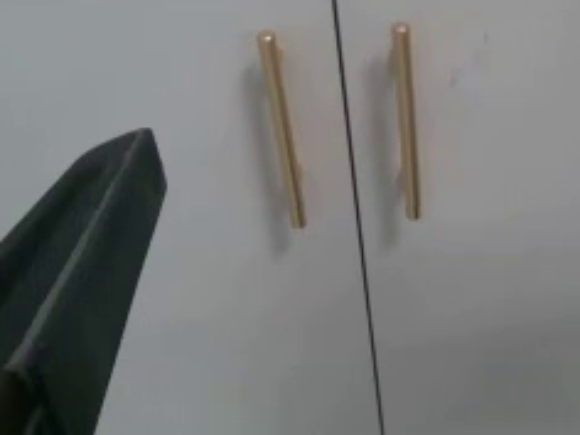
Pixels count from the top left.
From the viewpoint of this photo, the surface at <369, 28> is 492mm away.
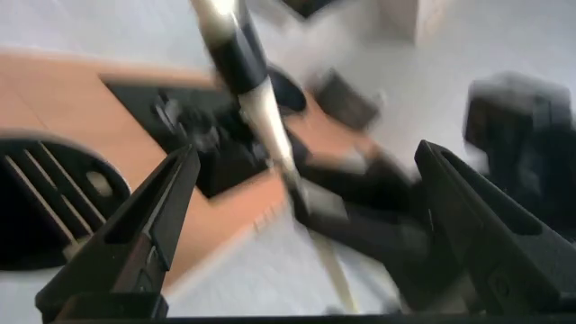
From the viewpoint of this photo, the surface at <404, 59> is 1283mm away.
